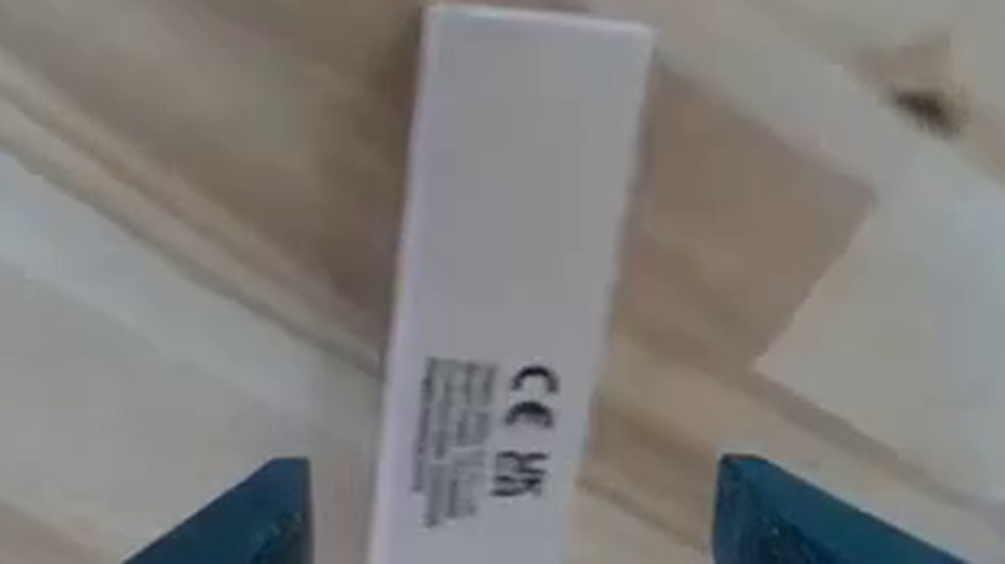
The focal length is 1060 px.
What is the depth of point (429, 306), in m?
0.152
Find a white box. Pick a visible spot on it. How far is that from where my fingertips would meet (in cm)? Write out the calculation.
Where the fingertips would meet: pixel (526, 501), depth ≈ 10.9 cm
White box: pixel (497, 371), depth ≈ 15.6 cm
Forward = object depth − fingertip depth = 15.6 − 10.9 = 4.7 cm
Right of the fingertips ≈ 0.0 cm
Down from the fingertips ≈ -1.1 cm
Distance = √(forward² + right² + down²) = √(4.7² + 0.0² + (-1.1)²) = 4.8 cm
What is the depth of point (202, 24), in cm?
15.1
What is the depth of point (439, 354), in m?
0.155
